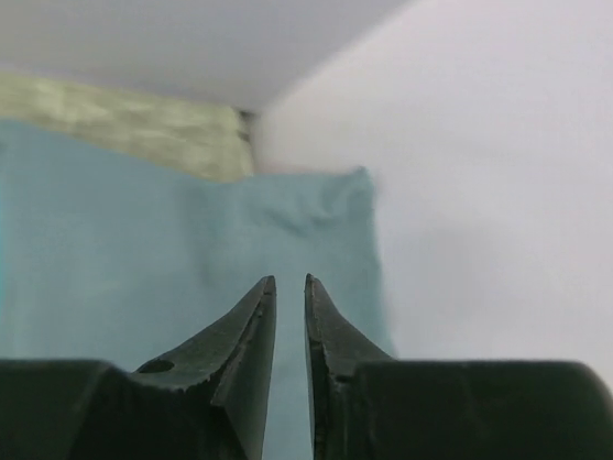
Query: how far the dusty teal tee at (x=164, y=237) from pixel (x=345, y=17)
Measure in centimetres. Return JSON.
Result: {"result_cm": 21.2}
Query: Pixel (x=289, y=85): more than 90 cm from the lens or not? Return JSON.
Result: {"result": false}
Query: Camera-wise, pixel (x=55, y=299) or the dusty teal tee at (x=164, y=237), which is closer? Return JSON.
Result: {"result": "pixel (x=55, y=299)"}
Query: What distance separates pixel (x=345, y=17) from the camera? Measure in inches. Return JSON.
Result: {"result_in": 12.9}
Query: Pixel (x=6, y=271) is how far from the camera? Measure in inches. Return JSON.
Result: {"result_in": 8.4}
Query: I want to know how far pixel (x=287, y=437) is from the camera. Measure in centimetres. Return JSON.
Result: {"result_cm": 28.9}
